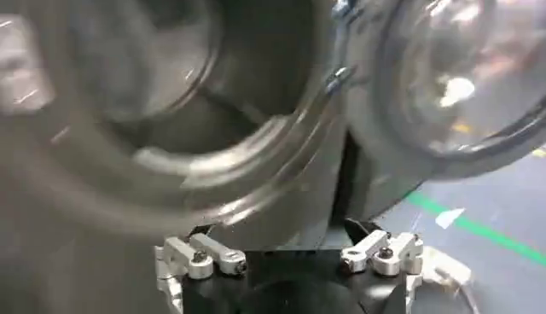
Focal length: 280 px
From the camera's point of view, is point <516, 274> more than 60 cm away? Yes or no?
Answer:
Yes
Would point <525, 242> be more than 53 cm from the camera in this shot? Yes or no?
Answer:
Yes
I'd like the distance from the camera to point <22, 290>. [centimetres]
Answer:
Its depth is about 34.8 cm.
I'm wondering how far point <92, 247> is from point <505, 223>. [centimetres]
Answer:
About 117.9 cm, straight-line.
